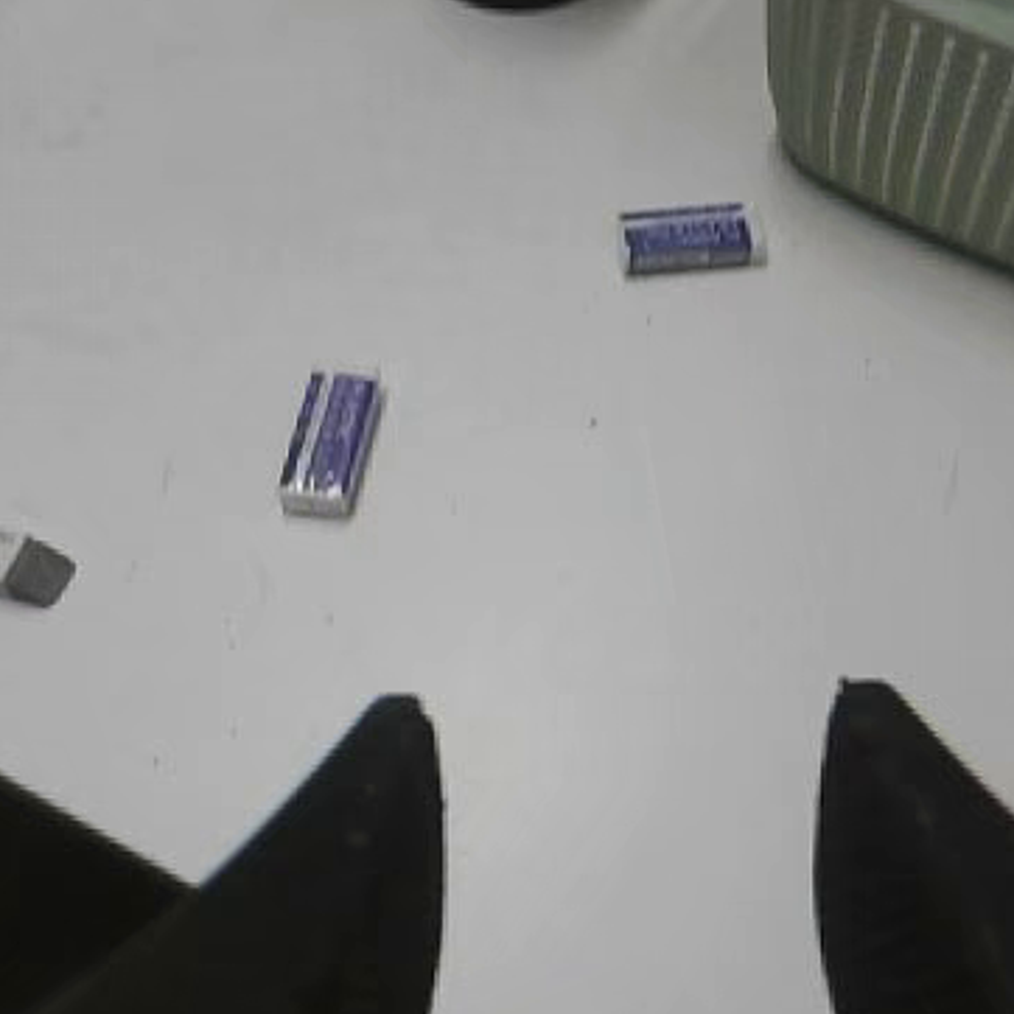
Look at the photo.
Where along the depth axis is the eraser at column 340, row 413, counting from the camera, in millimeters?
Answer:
403
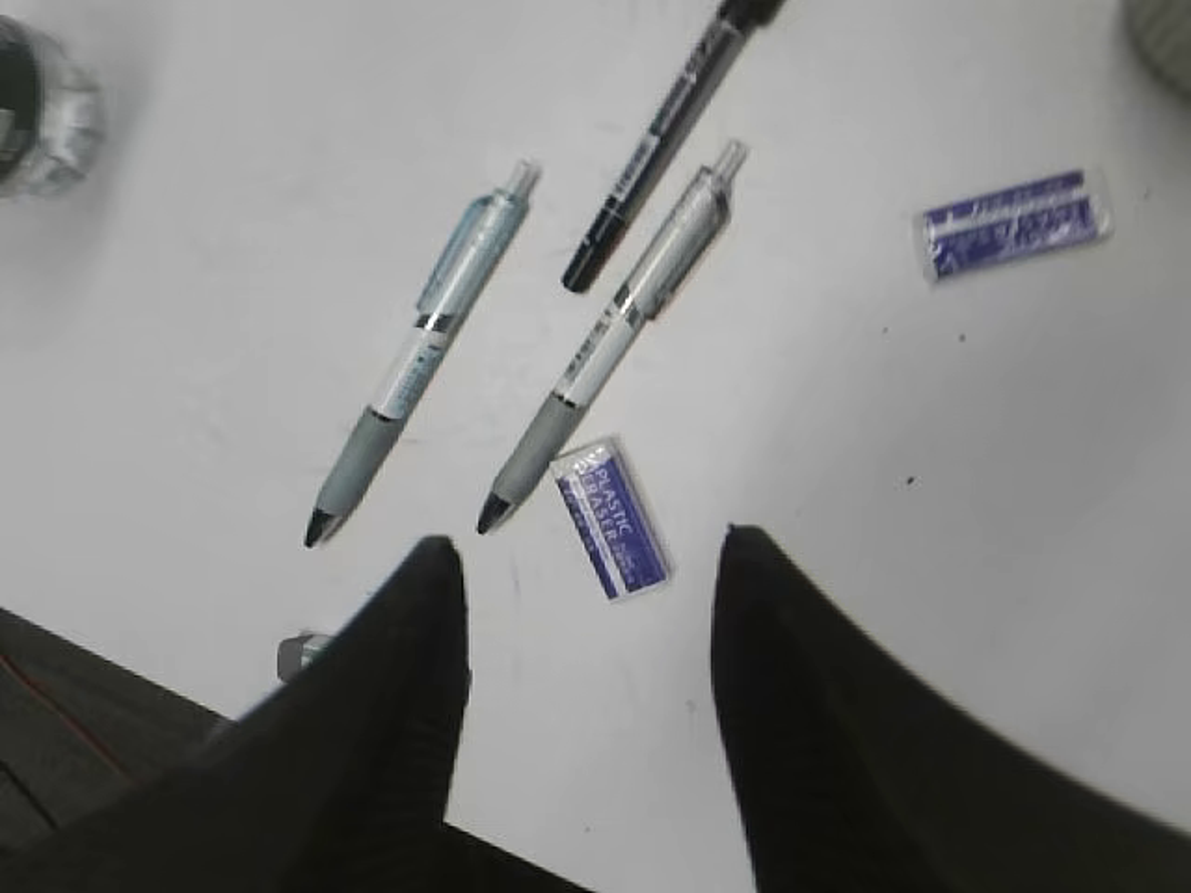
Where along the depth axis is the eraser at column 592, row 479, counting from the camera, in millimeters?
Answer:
277
